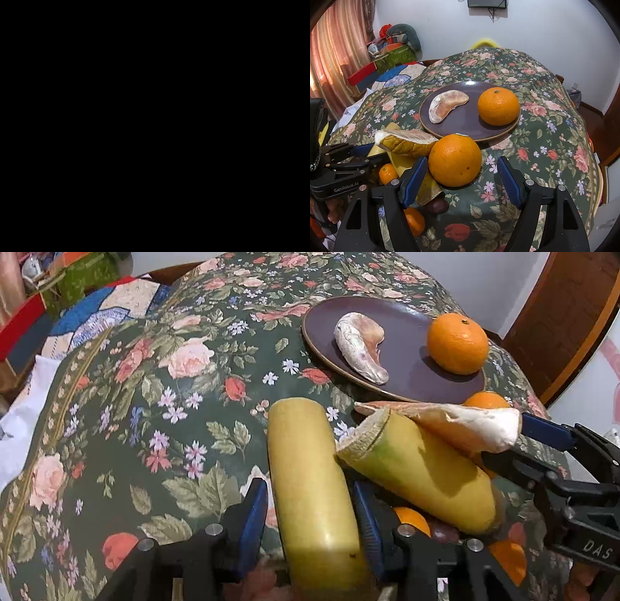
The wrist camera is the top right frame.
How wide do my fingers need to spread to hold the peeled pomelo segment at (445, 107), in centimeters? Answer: About 4.2 centimeters.
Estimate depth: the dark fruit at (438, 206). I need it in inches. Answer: About 4.3 inches.
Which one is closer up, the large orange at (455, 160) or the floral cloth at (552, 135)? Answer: The large orange.
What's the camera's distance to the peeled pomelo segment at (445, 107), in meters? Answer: About 0.224 meters.
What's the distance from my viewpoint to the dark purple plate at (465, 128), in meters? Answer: About 0.197 meters.
